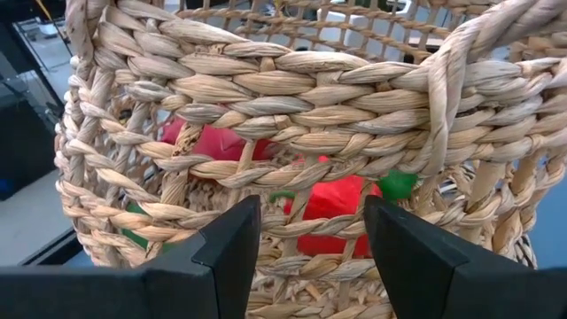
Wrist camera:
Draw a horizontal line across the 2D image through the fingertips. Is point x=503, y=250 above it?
no
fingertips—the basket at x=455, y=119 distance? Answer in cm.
6.2cm
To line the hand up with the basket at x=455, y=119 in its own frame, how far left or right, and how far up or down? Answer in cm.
right: 5.1cm, up: 3.5cm
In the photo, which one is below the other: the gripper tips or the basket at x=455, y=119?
the gripper tips
